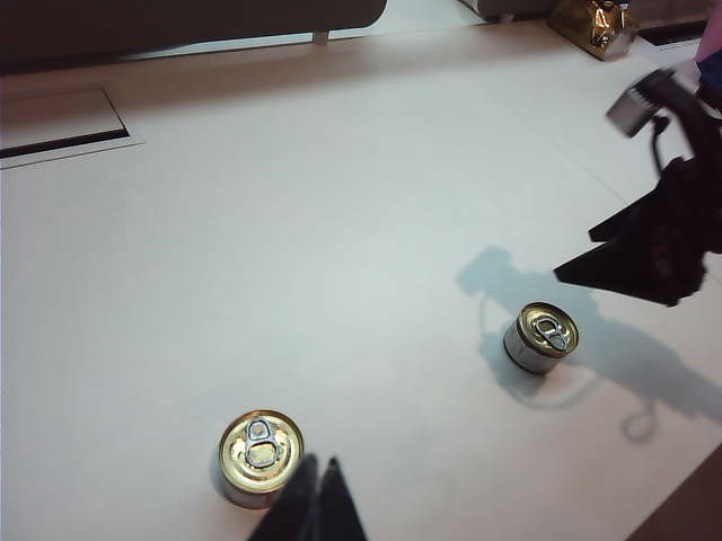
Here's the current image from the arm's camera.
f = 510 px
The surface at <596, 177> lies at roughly 695 millimeters from the camera.
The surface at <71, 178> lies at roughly 492 millimeters from the camera.
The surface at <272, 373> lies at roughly 407 millimeters from the camera.
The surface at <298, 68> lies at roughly 709 millimeters from the camera.
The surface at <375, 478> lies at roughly 372 millimeters from the camera.
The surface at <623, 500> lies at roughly 403 millimeters from the camera.
